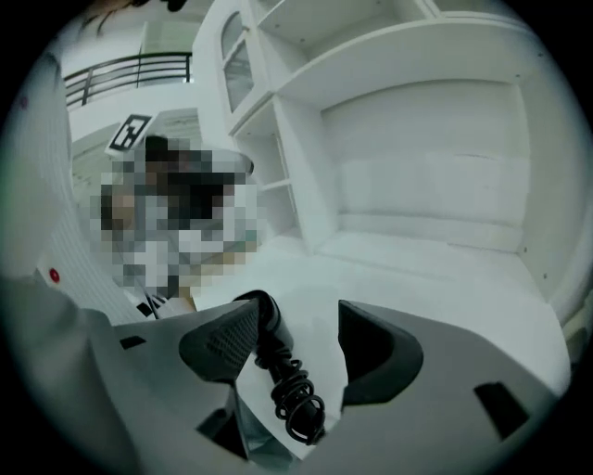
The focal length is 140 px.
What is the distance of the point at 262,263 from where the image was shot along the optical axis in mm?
506

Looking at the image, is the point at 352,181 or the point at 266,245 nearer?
the point at 352,181

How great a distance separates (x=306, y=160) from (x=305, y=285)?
362 millimetres

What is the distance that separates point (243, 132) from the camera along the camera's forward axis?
44.2cm

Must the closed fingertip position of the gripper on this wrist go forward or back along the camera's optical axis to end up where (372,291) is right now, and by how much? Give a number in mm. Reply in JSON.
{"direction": "forward", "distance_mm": 179}

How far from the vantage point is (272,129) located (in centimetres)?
49.0

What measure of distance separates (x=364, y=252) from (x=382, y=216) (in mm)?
167

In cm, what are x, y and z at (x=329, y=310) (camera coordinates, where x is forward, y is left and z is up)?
(27.7, -6.8, -16.1)

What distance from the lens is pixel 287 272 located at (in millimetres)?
428

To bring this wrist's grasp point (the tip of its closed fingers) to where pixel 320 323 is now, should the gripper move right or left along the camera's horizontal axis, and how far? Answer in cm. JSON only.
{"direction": "right", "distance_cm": 5.3}

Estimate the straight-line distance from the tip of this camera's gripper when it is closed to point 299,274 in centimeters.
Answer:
30.6

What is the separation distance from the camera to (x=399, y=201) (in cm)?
40.6

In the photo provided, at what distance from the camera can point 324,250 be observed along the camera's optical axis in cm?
47.9

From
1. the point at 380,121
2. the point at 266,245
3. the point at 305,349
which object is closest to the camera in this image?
the point at 305,349

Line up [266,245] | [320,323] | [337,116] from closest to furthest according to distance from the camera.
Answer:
1. [320,323]
2. [337,116]
3. [266,245]

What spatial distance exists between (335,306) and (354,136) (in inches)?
21.02

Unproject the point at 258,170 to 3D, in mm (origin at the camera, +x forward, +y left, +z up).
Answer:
(559, 170, 281)

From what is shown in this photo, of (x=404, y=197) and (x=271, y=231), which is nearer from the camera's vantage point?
(x=404, y=197)

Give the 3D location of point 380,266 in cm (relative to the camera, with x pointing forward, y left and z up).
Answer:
(34.5, -22.5, -8.5)

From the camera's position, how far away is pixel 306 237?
435 mm

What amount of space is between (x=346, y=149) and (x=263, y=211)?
420 millimetres

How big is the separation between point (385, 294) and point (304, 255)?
11.08 inches

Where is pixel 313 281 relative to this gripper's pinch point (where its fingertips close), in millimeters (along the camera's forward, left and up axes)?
(259, -50, -71)

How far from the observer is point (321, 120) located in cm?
42.6

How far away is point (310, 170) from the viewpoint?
0.414m

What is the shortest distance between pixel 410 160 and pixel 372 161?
0.129m

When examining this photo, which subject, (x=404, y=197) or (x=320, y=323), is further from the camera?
(x=404, y=197)
